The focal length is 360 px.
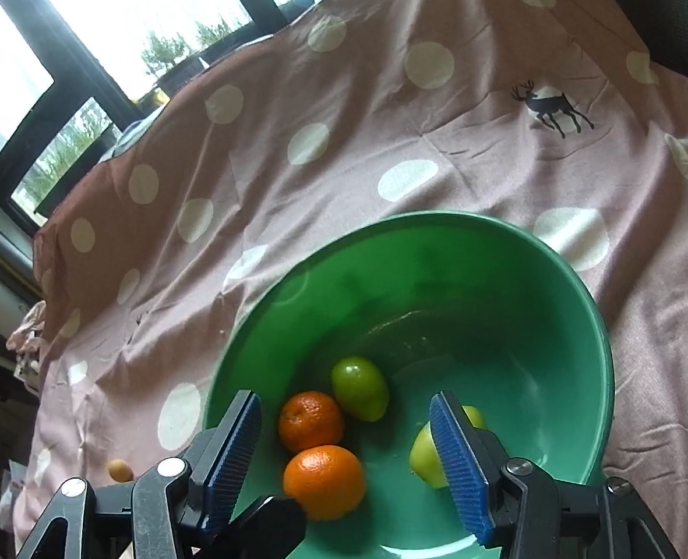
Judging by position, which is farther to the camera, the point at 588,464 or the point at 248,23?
the point at 248,23

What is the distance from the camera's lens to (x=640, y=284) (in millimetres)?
186

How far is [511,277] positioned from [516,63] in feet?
1.098

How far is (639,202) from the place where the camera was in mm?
209

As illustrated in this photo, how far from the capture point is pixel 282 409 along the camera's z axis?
0.718 feet

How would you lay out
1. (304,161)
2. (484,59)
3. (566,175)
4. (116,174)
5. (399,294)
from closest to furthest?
(399,294) → (566,175) → (484,59) → (304,161) → (116,174)

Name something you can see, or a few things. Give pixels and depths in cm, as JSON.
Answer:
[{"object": "larger round orange", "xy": [324, 481], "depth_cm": 16.9}, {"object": "round green plastic bowl", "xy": [573, 291], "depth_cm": 12.9}, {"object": "dark green oval fruit", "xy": [360, 388], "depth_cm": 20.8}, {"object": "smaller orange", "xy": [311, 420], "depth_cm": 20.3}]

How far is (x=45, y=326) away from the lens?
0.589 m

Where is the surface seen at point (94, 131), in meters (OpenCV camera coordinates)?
(-0.936, -0.577, 1.028)

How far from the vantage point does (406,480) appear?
0.182m

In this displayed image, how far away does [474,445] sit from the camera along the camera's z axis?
80mm

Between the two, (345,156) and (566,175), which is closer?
(566,175)

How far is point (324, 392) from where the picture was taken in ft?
0.779

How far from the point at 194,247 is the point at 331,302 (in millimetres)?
322

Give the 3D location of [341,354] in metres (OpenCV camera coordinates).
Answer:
(-0.002, 0.053, 0.250)

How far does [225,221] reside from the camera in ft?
1.515

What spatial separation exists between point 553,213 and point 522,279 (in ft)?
0.406

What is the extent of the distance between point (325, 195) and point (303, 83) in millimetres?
217
